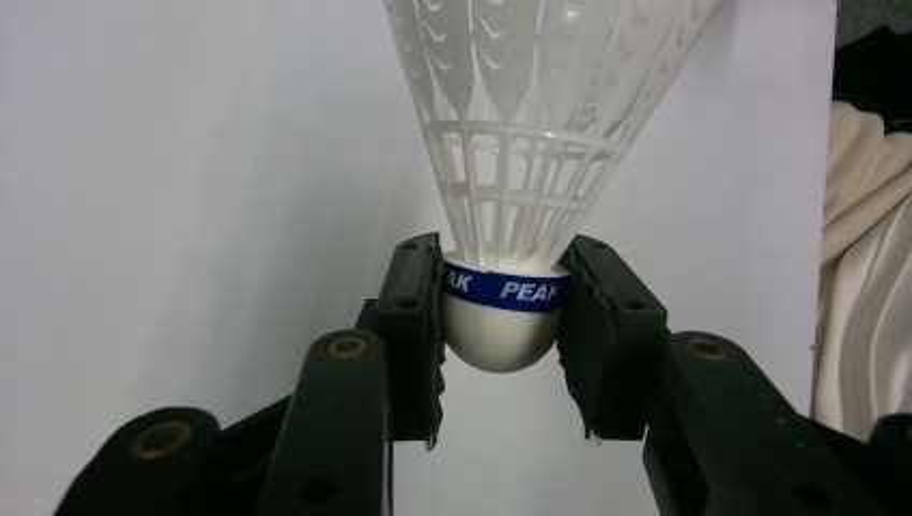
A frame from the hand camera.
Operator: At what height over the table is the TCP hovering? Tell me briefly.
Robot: The drop is 117 millimetres.
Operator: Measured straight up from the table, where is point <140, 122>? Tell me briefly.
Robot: Its height is 0 millimetres.
